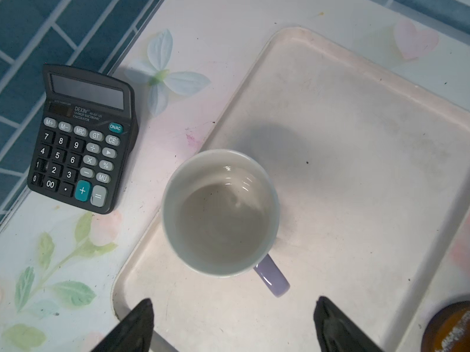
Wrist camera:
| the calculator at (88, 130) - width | 0.119 meters. |
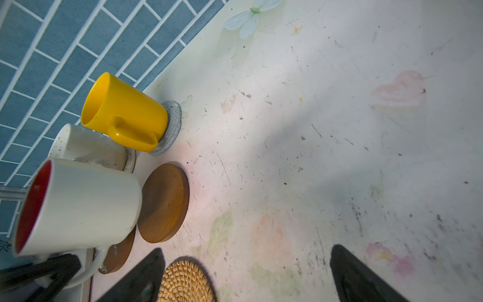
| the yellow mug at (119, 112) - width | 0.083 meters. |
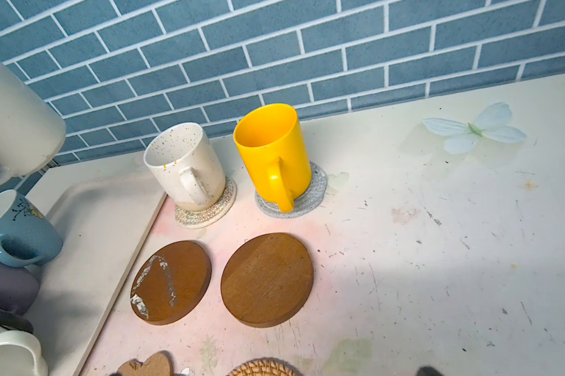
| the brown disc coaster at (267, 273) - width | 0.109 meters. |
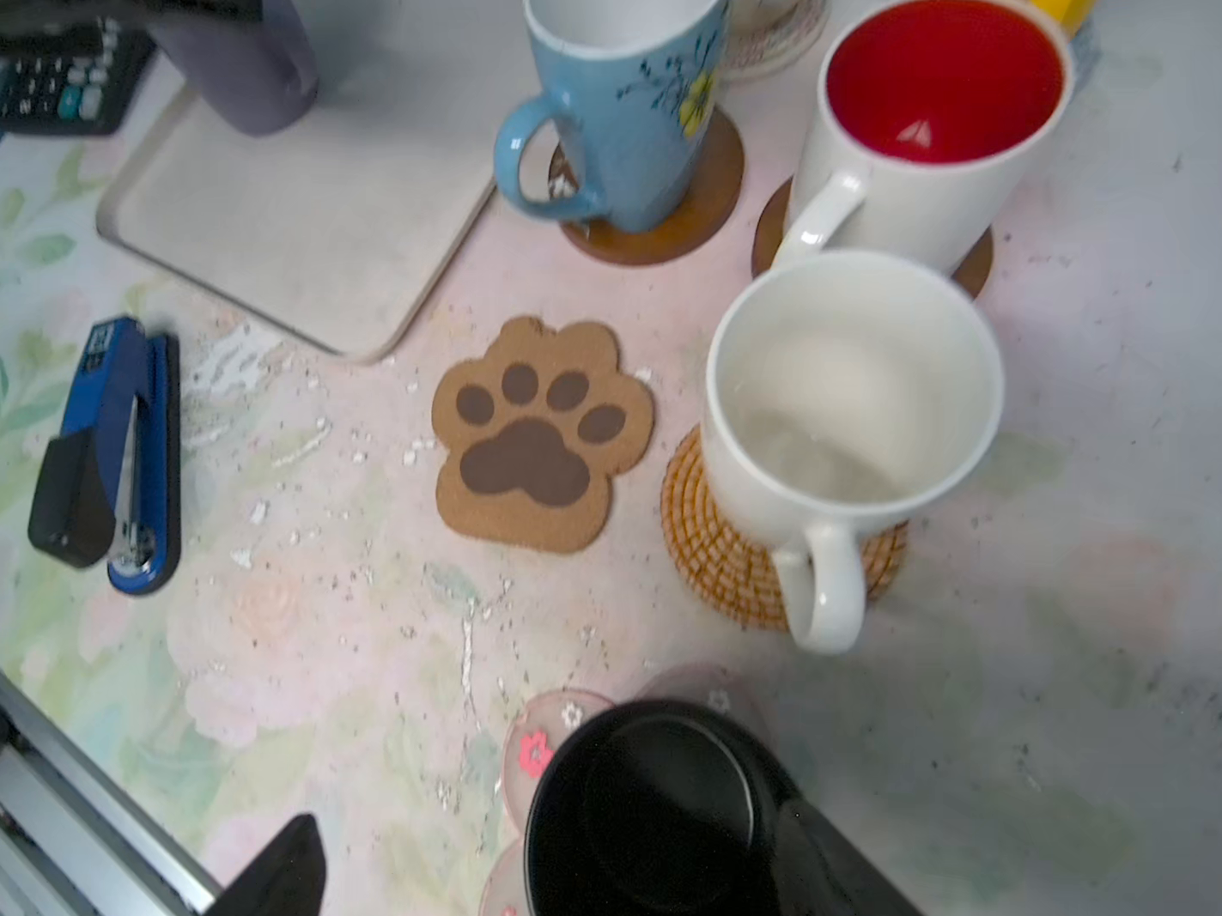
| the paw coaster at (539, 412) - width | 0.117 meters. |
